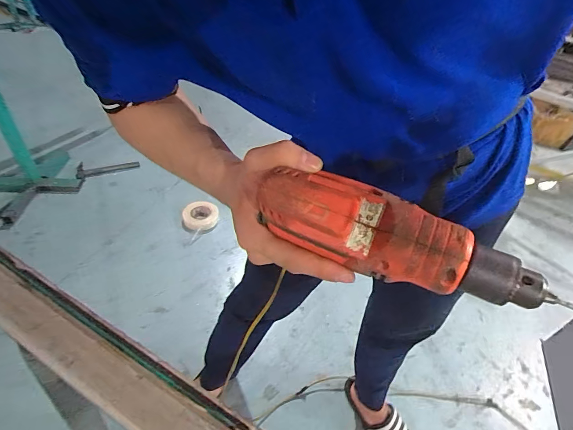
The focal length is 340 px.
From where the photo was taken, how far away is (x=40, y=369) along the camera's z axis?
36.9cm

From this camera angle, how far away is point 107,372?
0.711ft

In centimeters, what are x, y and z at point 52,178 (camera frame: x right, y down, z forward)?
(-106.4, -16.7, 159.6)

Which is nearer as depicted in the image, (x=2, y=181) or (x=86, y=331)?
(x=86, y=331)

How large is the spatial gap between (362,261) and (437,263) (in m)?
0.049

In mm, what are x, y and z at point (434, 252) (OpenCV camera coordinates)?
(91, 23, 207)

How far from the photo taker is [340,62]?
0.929ft

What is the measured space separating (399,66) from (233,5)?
0.147 meters

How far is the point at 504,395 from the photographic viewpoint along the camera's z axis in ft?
3.662

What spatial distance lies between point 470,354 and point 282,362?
0.675 meters

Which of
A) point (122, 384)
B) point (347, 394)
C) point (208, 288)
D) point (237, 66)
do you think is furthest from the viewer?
point (208, 288)

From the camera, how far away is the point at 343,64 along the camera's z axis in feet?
0.938

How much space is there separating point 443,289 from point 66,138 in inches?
80.75

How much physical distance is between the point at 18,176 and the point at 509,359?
2116mm

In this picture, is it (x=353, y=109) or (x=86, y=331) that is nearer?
(x=86, y=331)

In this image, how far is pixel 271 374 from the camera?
1108 millimetres

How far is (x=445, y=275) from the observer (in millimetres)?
209

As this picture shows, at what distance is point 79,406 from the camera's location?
0.417 metres

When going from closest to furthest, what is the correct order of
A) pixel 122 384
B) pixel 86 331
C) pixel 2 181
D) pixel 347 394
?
pixel 122 384 → pixel 86 331 → pixel 347 394 → pixel 2 181

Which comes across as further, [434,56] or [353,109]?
[353,109]

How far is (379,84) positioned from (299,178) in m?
0.135

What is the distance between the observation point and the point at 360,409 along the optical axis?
1024mm

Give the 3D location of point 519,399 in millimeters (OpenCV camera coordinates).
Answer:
(770, 607, 1105)
